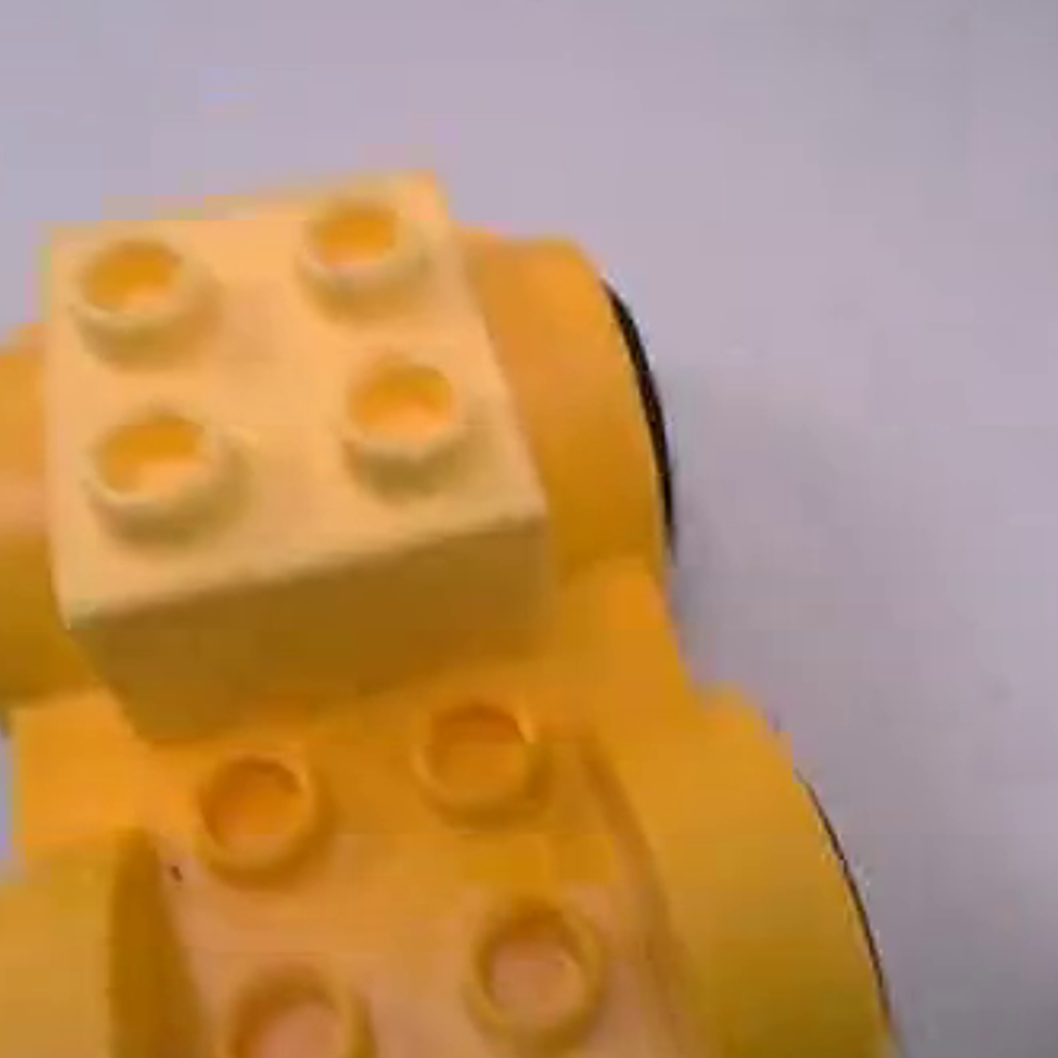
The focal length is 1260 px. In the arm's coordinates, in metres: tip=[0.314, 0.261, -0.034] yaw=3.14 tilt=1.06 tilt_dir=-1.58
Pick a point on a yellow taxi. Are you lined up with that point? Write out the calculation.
Yellow taxi: pixel (420, 880)
Where the gripper would land if lowered vertically: (575, 1001)
Error right in the picture ≈ -0.010 m
Error up in the picture ≈ 0.005 m
Picture right, in the arm's axes = (cos(yaw), sin(yaw)) = (cos(3.14), sin(3.14)) = (-1.000, 0.002)
Picture up, in the arm's axes = (-sin(yaw), cos(yaw)) = (-0.002, -1.000)
Move = error right · picture right + error up · picture up = -0.010 · (-1.000, 0.002) + 0.005 · (-0.002, -1.000) = (0.010, -0.005) m
Target = tip + move = (0.314, 0.261) + (0.010, -0.005) = (0.324, 0.256) m
Length of the move = √(0.010² + (-0.005)²) = 0.011 m
Lined up (within 0.02 m)? 0.011 < 0.02, so yes
